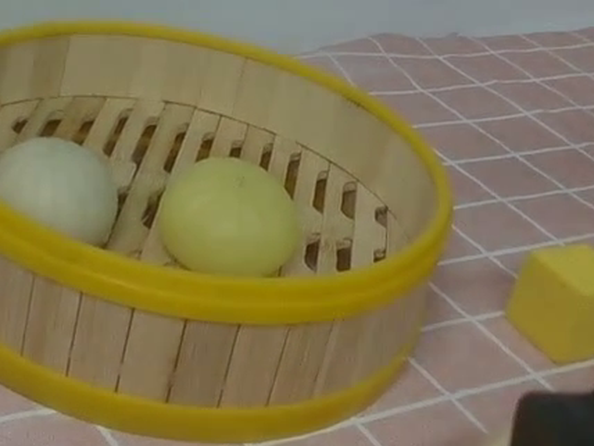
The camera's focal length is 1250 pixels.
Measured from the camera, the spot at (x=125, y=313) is 41.4 centimetres away.
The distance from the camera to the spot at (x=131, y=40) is 59.2 centimetres.
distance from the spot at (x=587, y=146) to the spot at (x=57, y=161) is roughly 42.3 centimetres
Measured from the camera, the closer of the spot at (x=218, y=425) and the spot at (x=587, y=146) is the spot at (x=218, y=425).
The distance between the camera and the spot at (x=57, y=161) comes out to 45.8 centimetres.
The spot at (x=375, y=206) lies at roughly 56.7 centimetres from the camera.
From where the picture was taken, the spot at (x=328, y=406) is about 46.6 centimetres away.
